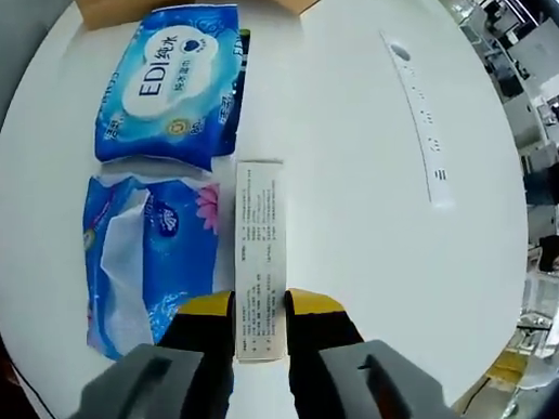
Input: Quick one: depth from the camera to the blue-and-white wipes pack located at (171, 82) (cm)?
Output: 14.0cm
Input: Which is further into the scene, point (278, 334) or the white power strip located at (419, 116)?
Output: the white power strip located at (419, 116)
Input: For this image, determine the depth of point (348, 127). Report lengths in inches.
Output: 8.5in
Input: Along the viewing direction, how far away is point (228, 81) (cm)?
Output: 15.0cm
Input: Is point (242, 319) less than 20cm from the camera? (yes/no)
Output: yes
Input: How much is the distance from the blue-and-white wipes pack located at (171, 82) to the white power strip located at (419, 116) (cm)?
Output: 30.2cm
